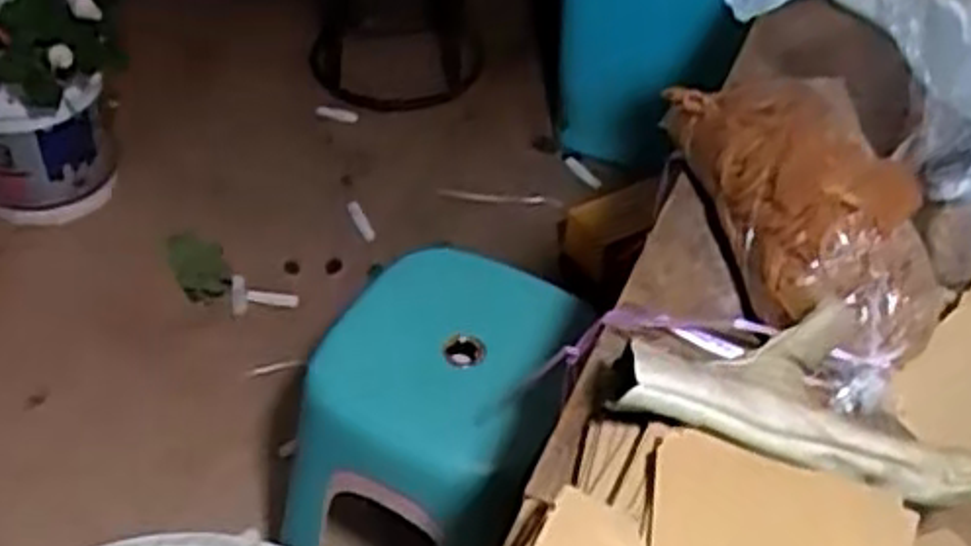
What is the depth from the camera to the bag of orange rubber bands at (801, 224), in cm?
86.1
